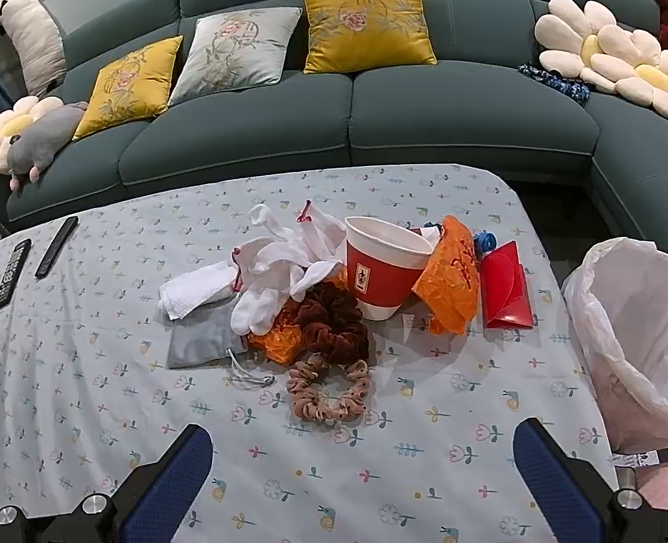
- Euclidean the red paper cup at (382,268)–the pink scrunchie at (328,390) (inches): 4.7
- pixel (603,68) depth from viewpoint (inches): 36.5
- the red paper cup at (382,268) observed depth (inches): 12.9
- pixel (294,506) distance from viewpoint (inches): 9.9
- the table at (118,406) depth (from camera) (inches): 13.1
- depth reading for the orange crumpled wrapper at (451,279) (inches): 11.9
